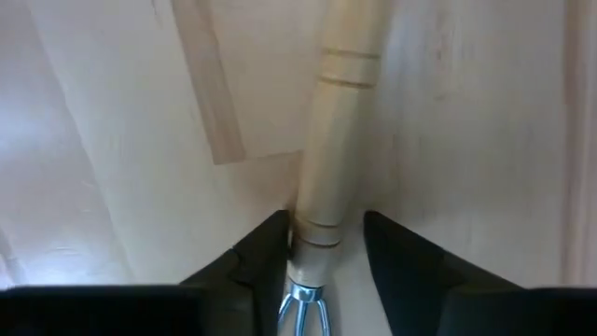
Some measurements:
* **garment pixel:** not in this picture
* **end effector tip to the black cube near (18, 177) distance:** no black cube in view
* **Up/down (gripper camera) from the gripper axis to the wooden-handled rake near (334, 140):** up
